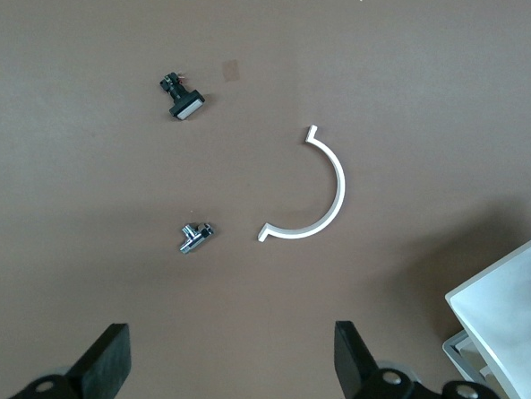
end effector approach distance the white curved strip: 379 mm.
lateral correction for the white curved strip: Right by 63 mm.
